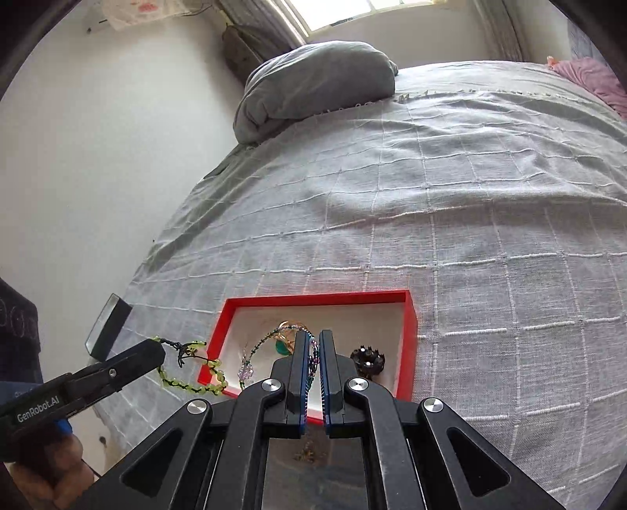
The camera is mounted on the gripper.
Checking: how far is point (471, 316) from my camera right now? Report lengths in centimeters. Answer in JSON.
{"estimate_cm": 17.0}
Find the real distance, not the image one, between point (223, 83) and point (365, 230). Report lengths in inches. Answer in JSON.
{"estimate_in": 85.1}
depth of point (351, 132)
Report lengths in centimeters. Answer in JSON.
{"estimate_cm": 49.4}
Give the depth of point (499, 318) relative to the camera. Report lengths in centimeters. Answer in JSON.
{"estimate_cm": 15.5}
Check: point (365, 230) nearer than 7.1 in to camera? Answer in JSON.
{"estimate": false}
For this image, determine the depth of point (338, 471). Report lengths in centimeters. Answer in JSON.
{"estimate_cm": 14.5}
